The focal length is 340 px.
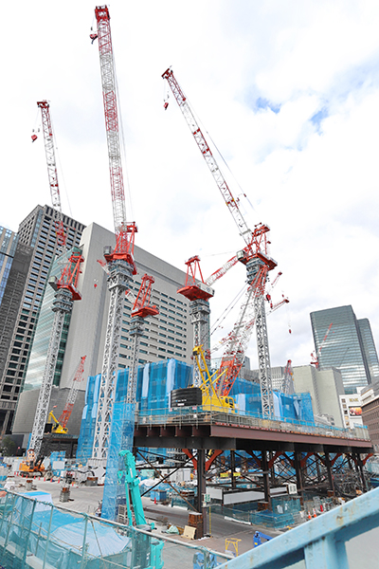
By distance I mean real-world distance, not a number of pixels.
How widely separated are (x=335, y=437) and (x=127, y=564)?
42086 millimetres

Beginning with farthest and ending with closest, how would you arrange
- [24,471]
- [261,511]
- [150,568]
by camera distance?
[24,471], [261,511], [150,568]

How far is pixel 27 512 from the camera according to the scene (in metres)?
11.5

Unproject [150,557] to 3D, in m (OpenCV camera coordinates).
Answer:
(-0.96, 6.67, 8.22)

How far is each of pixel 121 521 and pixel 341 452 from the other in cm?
3598

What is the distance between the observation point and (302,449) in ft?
136

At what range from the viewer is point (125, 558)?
27.5 ft

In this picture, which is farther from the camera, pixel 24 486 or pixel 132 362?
pixel 132 362

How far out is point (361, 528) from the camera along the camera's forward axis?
2.32 metres

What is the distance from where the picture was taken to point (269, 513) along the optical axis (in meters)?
32.8

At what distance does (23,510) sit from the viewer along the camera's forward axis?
11648 mm

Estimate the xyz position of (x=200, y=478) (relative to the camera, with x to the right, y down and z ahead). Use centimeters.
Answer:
(87, 1552, 2688)

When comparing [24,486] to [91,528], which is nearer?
[91,528]

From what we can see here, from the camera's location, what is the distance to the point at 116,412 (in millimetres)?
29922

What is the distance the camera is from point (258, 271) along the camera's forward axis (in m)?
68.0

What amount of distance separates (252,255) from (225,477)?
44.6 metres

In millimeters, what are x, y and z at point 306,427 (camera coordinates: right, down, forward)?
(13293, 16199, 38125)

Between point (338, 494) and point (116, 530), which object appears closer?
point (116, 530)

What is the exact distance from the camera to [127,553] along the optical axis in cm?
838

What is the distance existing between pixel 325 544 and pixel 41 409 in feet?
274

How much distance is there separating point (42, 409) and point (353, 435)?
6228 centimetres

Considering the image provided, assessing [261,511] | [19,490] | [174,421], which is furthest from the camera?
[19,490]

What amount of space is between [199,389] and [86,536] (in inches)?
845
